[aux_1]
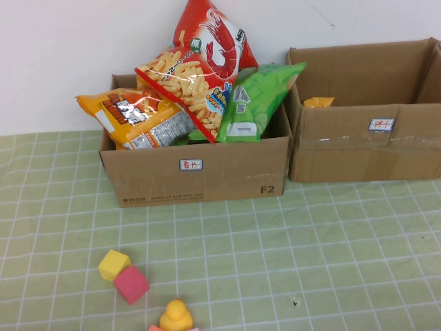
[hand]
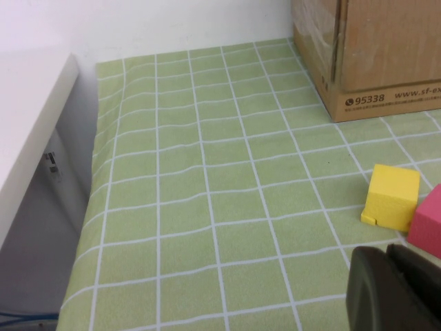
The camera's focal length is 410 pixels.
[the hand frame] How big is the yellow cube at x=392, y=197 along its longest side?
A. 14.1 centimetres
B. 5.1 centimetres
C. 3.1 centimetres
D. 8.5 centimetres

B. 5.1 centimetres

